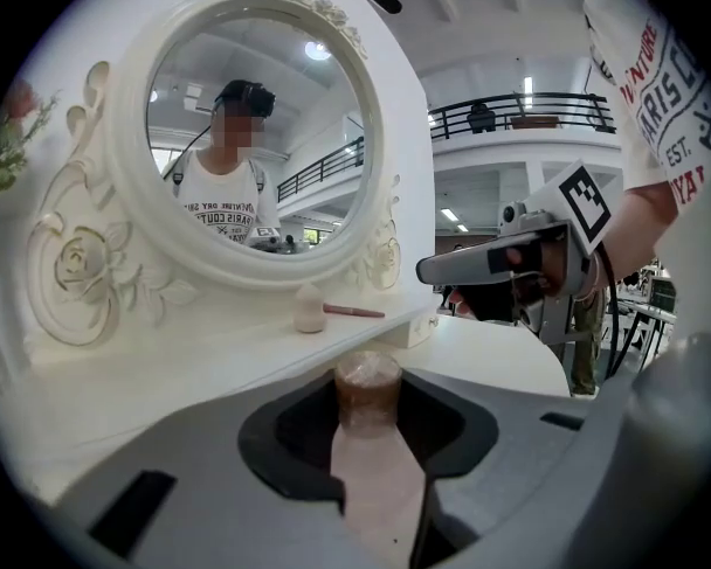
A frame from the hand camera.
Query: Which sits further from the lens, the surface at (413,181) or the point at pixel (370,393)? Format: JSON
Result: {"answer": "surface at (413,181)"}
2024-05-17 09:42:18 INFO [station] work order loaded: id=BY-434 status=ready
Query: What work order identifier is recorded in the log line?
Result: BY-434
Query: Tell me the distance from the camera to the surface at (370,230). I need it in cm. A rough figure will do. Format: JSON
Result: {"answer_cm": 37}
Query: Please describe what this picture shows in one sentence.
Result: A wrist-level camera view shows a gripper at a white dressing table with an ornate mirror, in which a person wearing a head-mounted device and a printed white T-shirt is reflected, inside a large hall with a railed upper level.
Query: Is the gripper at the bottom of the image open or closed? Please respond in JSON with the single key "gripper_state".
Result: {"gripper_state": "closed"}
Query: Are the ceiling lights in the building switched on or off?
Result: Switched on
